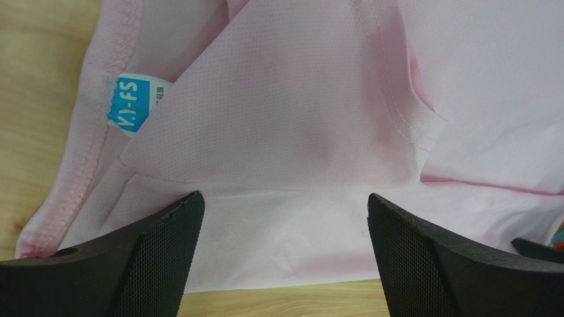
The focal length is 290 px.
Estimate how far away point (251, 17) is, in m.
0.113
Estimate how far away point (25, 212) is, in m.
0.124
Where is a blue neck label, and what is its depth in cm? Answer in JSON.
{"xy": [132, 104], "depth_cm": 11.5}
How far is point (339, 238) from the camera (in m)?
0.220
